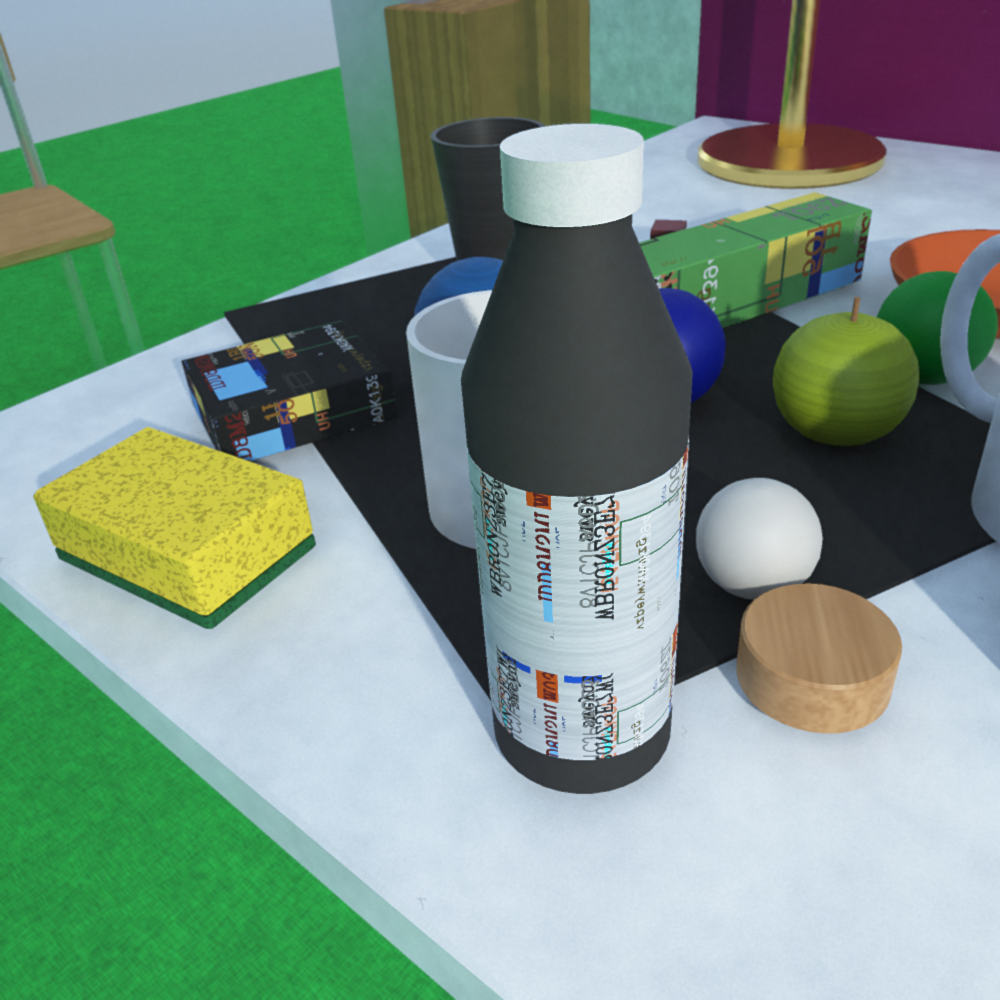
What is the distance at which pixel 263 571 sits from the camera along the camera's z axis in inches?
14.49

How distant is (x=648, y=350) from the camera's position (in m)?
0.209

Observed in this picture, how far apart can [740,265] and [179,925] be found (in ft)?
3.320

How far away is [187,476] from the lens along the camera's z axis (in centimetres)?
37.6

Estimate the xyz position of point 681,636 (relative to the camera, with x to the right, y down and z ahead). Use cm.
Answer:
(6.3, 4.7, 32.9)

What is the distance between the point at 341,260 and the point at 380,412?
8.484 feet

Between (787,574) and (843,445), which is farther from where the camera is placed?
(843,445)

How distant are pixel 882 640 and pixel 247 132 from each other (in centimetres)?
460.0

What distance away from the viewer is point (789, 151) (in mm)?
762

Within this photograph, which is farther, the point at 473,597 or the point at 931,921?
the point at 473,597

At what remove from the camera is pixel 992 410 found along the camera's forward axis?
0.383m

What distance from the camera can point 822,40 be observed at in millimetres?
827

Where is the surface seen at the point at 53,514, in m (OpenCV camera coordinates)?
(-0.175, 0.006, 0.372)

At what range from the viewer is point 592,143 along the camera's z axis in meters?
0.197

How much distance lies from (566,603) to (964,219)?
1.832 ft

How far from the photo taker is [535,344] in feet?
0.675
